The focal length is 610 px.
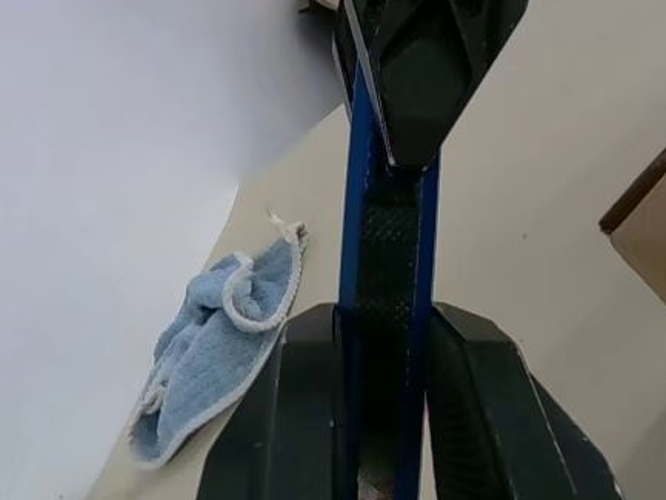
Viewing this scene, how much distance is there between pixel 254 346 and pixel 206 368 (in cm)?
4.1

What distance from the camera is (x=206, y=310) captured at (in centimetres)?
49.7

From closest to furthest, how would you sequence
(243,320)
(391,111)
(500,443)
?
(500,443), (391,111), (243,320)

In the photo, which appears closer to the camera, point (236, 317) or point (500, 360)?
point (500, 360)

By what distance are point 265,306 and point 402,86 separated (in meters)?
0.38

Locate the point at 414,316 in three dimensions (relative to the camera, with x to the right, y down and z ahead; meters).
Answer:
(0.012, 0.010, 0.091)

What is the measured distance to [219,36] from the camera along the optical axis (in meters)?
0.84

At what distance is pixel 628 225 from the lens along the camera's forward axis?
0.460 feet

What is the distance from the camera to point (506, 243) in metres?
0.29

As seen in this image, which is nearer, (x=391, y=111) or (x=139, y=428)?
(x=391, y=111)

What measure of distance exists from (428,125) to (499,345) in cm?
3.3

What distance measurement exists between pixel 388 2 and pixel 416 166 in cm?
2.4

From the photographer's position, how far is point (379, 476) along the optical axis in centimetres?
9.5

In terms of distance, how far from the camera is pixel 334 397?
68 millimetres

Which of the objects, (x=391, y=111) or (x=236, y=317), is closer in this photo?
(x=391, y=111)

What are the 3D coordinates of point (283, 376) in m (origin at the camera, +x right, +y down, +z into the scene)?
(-0.006, 0.015, 0.072)

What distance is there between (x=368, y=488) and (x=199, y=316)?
1.396 feet

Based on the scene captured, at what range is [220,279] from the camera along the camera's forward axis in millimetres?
489

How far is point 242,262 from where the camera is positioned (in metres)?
0.51

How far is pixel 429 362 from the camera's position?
91mm

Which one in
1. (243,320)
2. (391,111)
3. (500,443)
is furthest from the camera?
(243,320)

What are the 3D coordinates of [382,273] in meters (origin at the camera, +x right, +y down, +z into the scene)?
(0.007, 0.004, 0.092)
